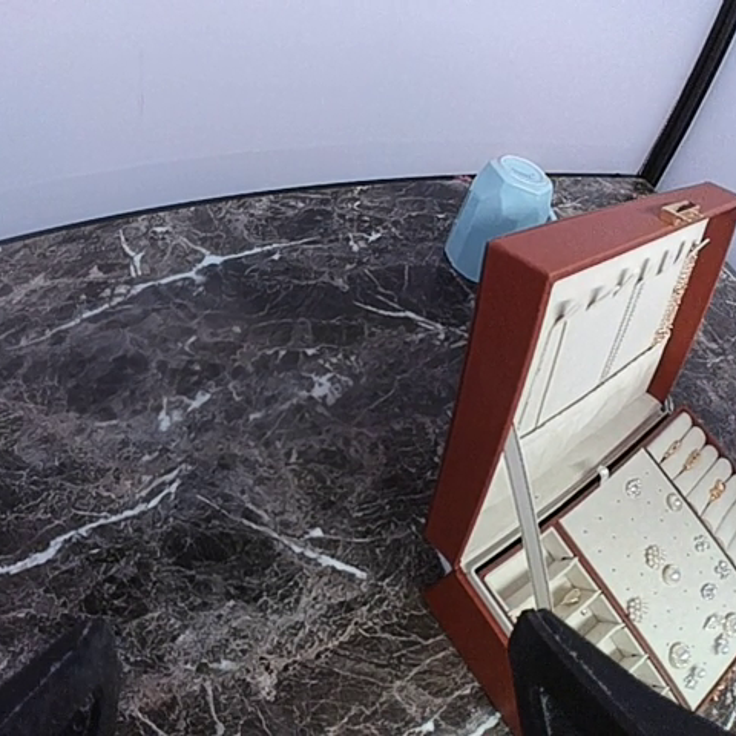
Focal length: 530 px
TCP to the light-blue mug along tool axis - 37.5 centimeters
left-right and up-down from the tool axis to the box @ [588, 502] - right by 16.7 centimeters / down by 9.8 centimeters
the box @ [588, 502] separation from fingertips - 25.2 centimeters
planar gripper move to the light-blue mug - right by 17.2 centimeters / up by 5.4 centimeters
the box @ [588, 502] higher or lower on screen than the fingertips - higher
